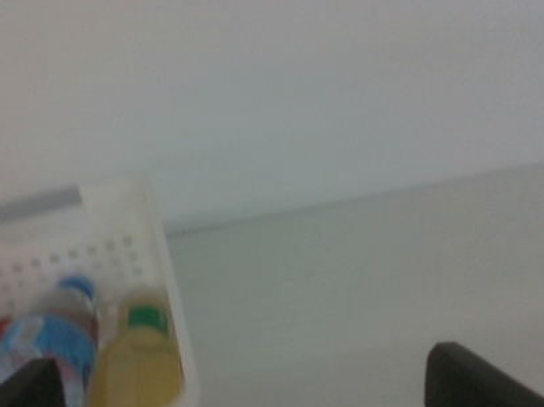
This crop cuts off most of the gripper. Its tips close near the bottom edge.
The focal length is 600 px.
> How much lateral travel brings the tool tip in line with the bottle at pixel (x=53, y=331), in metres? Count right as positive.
-0.118
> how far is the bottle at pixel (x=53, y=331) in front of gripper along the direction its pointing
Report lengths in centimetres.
24.3
